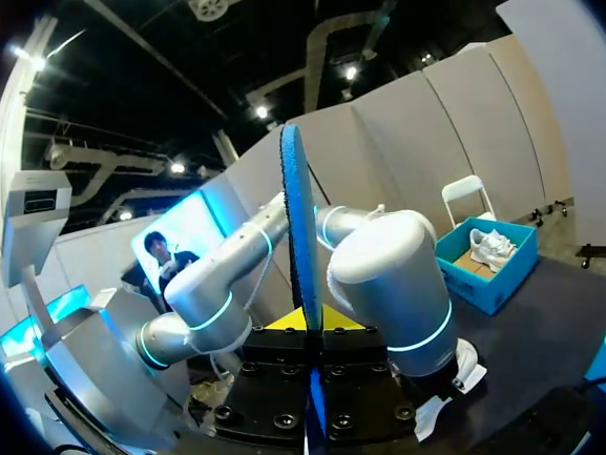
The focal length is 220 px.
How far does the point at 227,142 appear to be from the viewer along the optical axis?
4.775 meters

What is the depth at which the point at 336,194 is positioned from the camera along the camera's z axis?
5.716 ft

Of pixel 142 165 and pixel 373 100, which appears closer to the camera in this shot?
pixel 373 100

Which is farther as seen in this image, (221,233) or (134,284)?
(134,284)

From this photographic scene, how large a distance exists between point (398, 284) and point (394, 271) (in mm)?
12

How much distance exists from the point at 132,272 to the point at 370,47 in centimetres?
645.4

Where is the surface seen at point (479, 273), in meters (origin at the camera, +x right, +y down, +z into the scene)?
(0.662, 0.179, 0.626)

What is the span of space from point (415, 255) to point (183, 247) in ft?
7.066

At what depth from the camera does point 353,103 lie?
1819 mm

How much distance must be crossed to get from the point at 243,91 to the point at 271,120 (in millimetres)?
1082

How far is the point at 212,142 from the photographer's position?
4893 mm

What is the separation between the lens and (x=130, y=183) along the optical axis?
4.139m

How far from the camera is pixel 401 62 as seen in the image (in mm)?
3726

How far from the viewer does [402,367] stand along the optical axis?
194mm

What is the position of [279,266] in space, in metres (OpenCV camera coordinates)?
(-0.234, 0.390, 2.193)

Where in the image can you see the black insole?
(296,230)

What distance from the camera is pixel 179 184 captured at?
4788 mm

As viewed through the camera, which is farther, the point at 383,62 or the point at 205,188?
the point at 383,62
